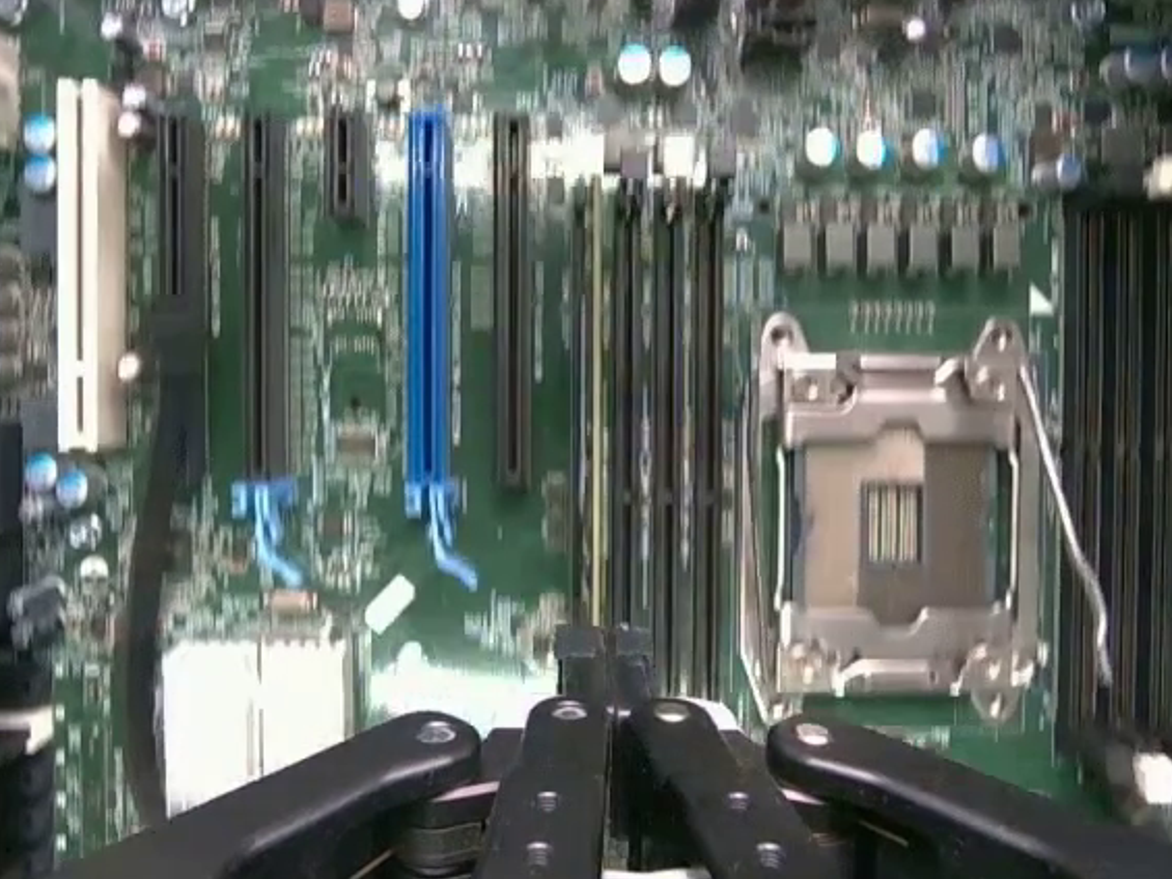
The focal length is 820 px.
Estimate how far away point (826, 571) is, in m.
0.20
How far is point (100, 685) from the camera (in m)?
0.21
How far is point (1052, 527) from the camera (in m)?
0.20
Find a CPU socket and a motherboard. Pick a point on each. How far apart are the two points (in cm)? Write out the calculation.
CPU socket: at (893, 465), depth ~ 20.3 cm
Motherboard: at (621, 280), depth ~ 20.2 cm
Offset across the image ~ 8.2 cm
Depth offset = 20.3 - 20.2 = 0.1 cm
Distance = sqrt(offset across the image**2 + depth offset**2) = sqrt(8.2**2 + 0.1**2) = 8.2 cm
